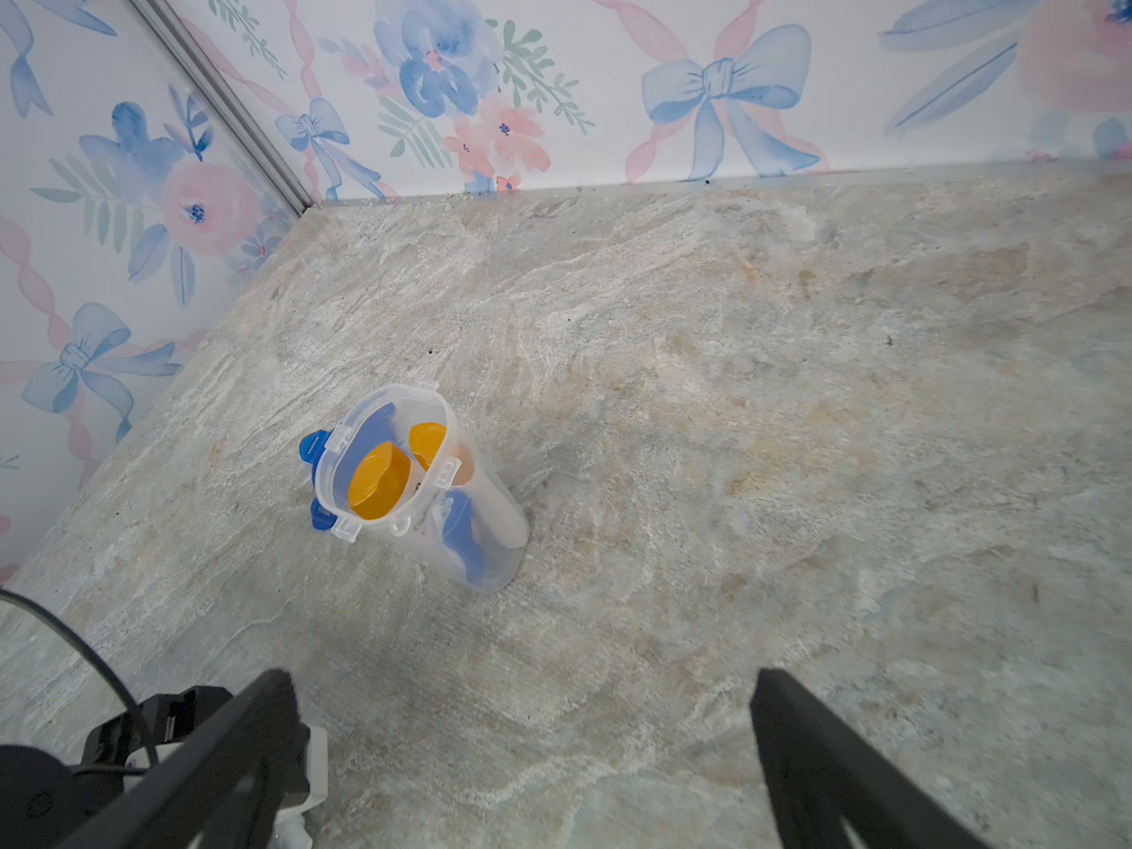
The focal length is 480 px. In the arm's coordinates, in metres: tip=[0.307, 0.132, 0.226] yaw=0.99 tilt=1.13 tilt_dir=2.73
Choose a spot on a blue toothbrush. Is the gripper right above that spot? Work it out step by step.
Blue toothbrush: pixel (464, 533)
Where the gripper would land: (664, 764)
Gap right in the image ≈ -0.087 m
Gap up in the image ≈ 0.098 m
Image right, in the arm's axes = (cos(yaw), sin(yaw)) = (cos(0.99), sin(0.99)) = (0.549, 0.836)
Image up, in the arm's axes = (-sin(yaw), cos(yaw)) = (-0.836, 0.549)
Move = gap right · image right + gap up · image up = -0.087 · (0.549, 0.836) + 0.098 · (-0.836, 0.549) = (-0.130, -0.019) m
New position = tip + move = (0.307, 0.132) + (-0.130, -0.019) = (0.177, 0.113) m
Distance to move = √((-0.130)² + (-0.019)²) = 0.131 m
Lined up (within 0.02 m)? 0.131 ≥ 0.02, so no
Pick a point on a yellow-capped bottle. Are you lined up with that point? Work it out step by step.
Yellow-capped bottle: pixel (381, 478)
Where the gripper would land: (664, 764)
Gap right in the image ≈ -0.126 m
Gap up in the image ≈ 0.121 m
Image right, in the arm's axes = (cos(yaw), sin(yaw)) = (cos(0.99), sin(0.99)) = (0.549, 0.836)
Image up, in the arm's axes = (-sin(yaw), cos(yaw)) = (-0.836, 0.549)
Move = gap right · image right + gap up · image up = -0.126 · (0.549, 0.836) + 0.121 · (-0.836, 0.549) = (-0.170, -0.039) m
New position = tip + move = (0.307, 0.132) + (-0.170, -0.039) = (0.137, 0.093) m
Distance to move = √((-0.170)² + (-0.039)²) = 0.174 m
Lined up (within 0.02 m)? 0.174 ≥ 0.02, so no
